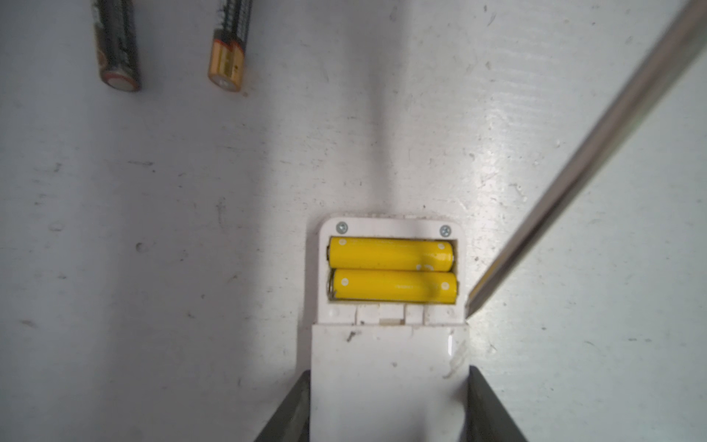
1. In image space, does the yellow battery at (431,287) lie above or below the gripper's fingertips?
Above.
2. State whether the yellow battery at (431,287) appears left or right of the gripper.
Right.
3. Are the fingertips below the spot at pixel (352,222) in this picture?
Yes.
